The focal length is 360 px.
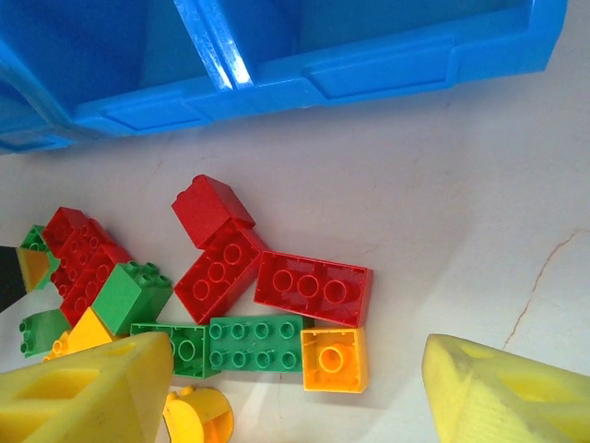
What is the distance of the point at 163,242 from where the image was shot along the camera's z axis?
27.9 cm

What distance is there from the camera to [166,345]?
9.2cm

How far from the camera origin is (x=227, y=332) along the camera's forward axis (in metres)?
0.221

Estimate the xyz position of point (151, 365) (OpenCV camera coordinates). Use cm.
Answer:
(-3.2, 3.3, 8.2)

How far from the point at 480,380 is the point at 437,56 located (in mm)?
150

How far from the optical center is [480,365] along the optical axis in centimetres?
7.3

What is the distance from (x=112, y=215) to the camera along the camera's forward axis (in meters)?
0.307

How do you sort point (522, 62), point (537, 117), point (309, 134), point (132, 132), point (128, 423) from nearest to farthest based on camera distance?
point (128, 423) → point (522, 62) → point (537, 117) → point (309, 134) → point (132, 132)

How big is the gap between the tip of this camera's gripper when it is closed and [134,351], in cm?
4.0

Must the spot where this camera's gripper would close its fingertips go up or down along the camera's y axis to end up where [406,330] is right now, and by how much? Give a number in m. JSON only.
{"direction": "down", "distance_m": 0.026}

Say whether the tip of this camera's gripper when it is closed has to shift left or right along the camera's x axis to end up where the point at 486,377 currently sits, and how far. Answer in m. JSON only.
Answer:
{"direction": "right", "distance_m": 0.035}

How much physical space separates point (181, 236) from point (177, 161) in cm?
6.2

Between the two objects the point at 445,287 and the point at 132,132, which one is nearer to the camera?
the point at 445,287

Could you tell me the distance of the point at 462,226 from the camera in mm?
196

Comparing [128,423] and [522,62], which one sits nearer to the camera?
[128,423]

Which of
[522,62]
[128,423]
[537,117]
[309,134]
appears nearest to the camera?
[128,423]

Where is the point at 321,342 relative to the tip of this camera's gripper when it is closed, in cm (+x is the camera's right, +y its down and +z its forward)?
(1.4, 3.3, 10.6)

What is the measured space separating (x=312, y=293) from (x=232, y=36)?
0.464ft

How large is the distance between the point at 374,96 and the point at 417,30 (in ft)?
0.136

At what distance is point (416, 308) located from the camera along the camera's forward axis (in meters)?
0.198

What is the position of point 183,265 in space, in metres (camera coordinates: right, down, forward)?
(-0.081, 0.032, 0.268)

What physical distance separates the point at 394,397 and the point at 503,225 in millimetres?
109

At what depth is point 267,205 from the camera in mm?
247

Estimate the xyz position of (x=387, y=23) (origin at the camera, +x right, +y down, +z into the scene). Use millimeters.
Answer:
(60, -127, 230)

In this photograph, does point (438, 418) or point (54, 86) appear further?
point (54, 86)

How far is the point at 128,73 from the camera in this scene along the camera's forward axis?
1.005 feet

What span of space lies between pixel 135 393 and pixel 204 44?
170 mm
